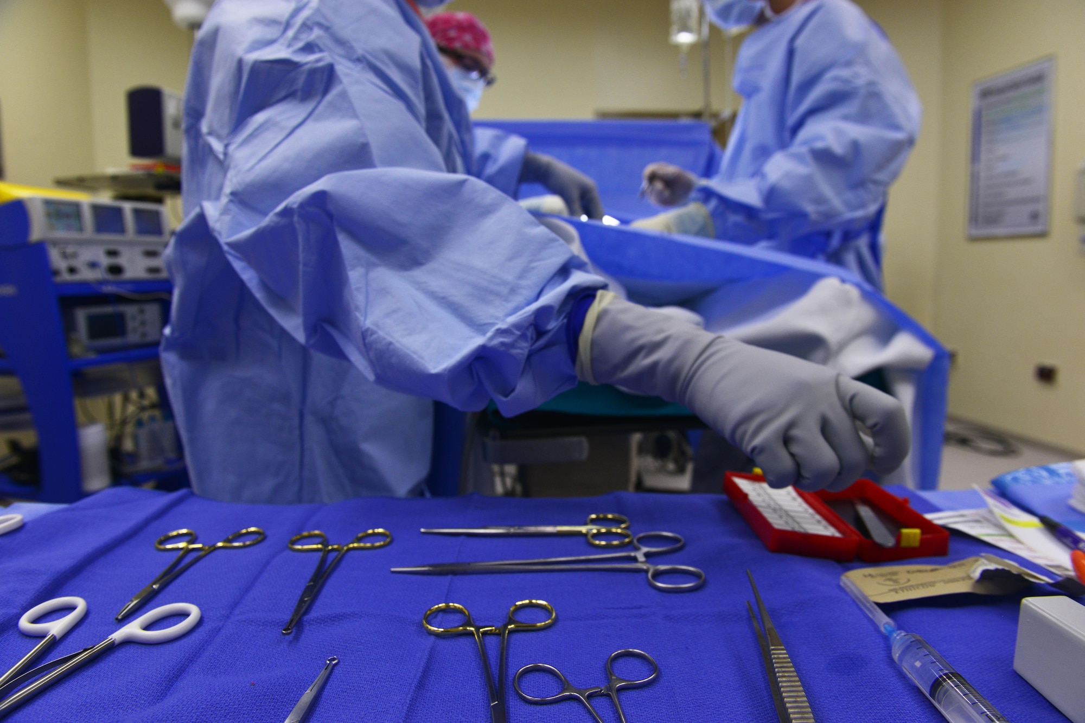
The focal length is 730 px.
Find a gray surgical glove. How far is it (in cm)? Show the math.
Location: (748, 395)
Endpoints: (586, 327), (901, 460)
Span in pixels = √((901 − 586)² + (460 − 327)²) = 342 px
Real span ≈ 20.8 cm
Distance = focal length × real span ÷ span in pixels = 730 × 20.8 ÷ 342 = 44.4 cm
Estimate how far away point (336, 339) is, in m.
0.492
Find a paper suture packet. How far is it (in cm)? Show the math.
Location: (944, 578)
Endpoints: (846, 576), (1050, 578)
Span in pixels = √((1050 − 846)² + (578 − 576)²) = 204 px
Real span ≈ 11.4 cm
Distance = focal length × real span ÷ span in pixels = 730 × 11.4 ÷ 204 = 40.8 cm
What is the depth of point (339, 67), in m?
0.531
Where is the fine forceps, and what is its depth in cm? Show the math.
Location: (585, 564)
Endpoints: (391, 569), (697, 569)
Span in pixels = 697 − 391 = 306 px
Real span ≈ 18.3 cm
Distance = focal length × real span ÷ span in pixels = 730 × 18.3 ÷ 306 = 43.7 cm
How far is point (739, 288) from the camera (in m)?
0.669
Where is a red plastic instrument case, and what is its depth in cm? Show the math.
Location: (849, 533)
Endpoints: (734, 507), (947, 539)
Span in pixels = √((947 − 734)² + (539 − 507)²) = 215 px
Real span ≈ 13.4 cm
Distance = focal length × real span ÷ span in pixels = 730 × 13.4 ÷ 215 = 45.5 cm
